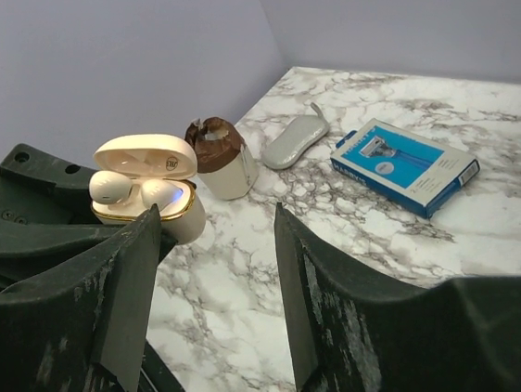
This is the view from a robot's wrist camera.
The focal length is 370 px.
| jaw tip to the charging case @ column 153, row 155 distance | 0.043 m |
